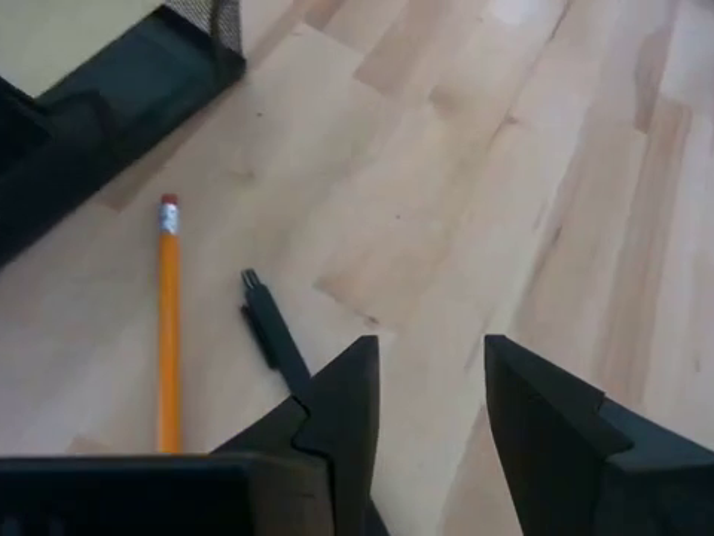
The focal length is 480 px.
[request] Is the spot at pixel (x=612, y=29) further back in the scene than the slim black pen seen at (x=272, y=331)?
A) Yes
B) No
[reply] A)
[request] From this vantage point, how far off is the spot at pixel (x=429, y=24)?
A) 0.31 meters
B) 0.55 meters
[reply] A)
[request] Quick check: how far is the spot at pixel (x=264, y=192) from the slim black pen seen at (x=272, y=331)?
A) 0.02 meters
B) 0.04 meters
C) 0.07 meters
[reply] C)
